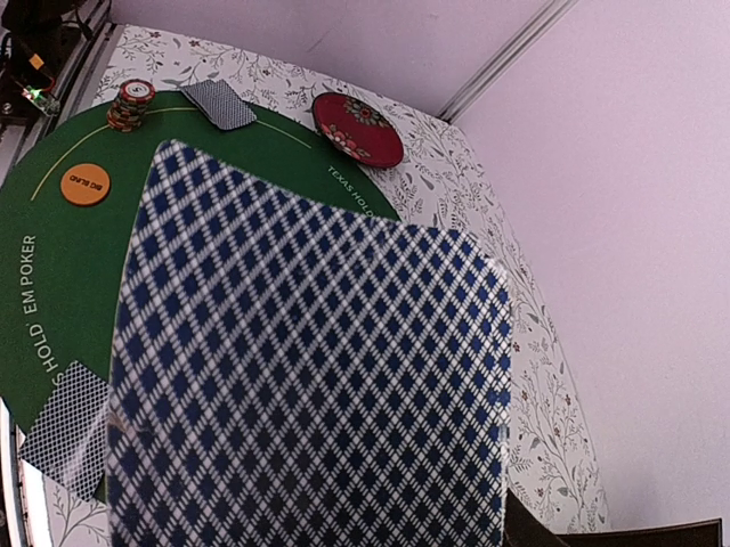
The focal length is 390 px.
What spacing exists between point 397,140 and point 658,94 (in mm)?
455

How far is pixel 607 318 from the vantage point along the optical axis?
0.544 m

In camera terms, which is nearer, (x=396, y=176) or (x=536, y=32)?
(x=396, y=176)

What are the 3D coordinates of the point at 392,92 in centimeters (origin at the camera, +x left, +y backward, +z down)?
(-5.4, -75.6, -37.5)

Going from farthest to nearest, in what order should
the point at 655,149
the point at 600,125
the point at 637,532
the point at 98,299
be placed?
the point at 600,125, the point at 655,149, the point at 637,532, the point at 98,299

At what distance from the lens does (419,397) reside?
5.7 centimetres

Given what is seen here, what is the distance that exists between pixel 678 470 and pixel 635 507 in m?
0.097

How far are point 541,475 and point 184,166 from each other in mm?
541

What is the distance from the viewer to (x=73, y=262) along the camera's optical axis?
253mm

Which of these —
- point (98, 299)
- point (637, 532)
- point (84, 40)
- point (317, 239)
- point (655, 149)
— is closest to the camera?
point (317, 239)

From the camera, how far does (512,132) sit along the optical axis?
0.709 meters

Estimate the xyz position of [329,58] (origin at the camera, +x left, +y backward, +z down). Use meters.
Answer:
(0.071, -0.644, -0.395)

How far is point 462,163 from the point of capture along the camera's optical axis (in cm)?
72.4

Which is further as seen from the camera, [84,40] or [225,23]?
[225,23]

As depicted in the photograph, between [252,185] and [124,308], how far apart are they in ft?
0.086

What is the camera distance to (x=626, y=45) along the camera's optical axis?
0.499m

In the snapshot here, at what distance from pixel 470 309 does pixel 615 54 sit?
0.735 m

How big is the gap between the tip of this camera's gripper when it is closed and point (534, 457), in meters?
0.452

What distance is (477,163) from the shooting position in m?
0.766

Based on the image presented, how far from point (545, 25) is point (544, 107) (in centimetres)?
18.9

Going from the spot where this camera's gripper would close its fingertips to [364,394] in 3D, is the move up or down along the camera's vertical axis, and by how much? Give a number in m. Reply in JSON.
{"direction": "up", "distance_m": 0.034}

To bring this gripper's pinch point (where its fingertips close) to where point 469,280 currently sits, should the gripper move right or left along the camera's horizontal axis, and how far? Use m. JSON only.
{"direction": "right", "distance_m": 0.017}

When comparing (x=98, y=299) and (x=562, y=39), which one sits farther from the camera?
(x=562, y=39)

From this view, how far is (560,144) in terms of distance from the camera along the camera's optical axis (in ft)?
2.047

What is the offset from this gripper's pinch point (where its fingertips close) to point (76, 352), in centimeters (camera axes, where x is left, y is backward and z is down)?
(21.5, -13.3, 0.8)

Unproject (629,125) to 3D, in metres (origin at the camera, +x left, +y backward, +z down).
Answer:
(-0.435, -0.513, -0.242)

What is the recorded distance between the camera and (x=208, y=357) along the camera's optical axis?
45 millimetres
